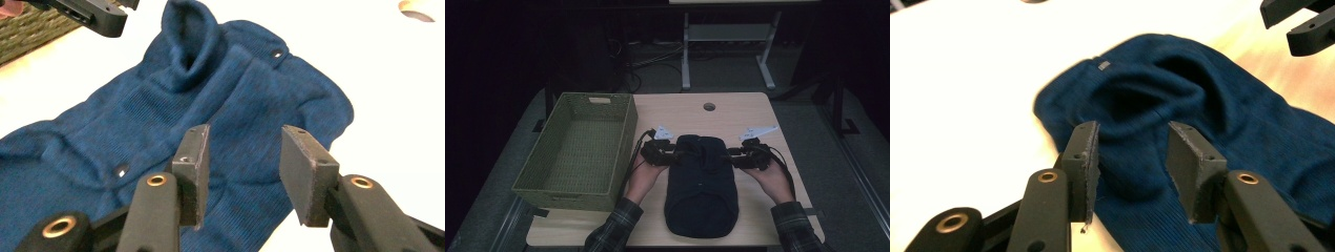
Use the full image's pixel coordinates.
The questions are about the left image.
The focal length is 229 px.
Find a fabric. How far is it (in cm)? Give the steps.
Position in the image: (156, 105)
Opposite edges: (28, 125), (348, 125)
Span in pixels = 348 - 28 = 320 px
True span ≈ 29.2 cm
Depth = focal length * true span / span in pixels = 229 * 29.2 / 320 = 20.9 cm
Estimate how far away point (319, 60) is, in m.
0.23
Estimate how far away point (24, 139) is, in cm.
21.3
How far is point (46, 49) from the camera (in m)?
0.29
